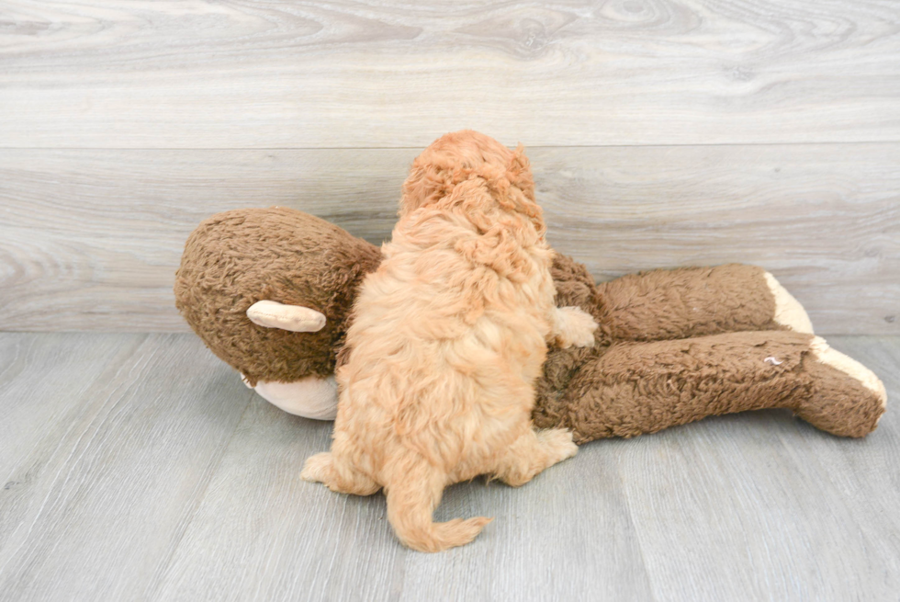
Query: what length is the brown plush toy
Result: about 55.0 cm
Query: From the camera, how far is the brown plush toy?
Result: about 63.5 cm
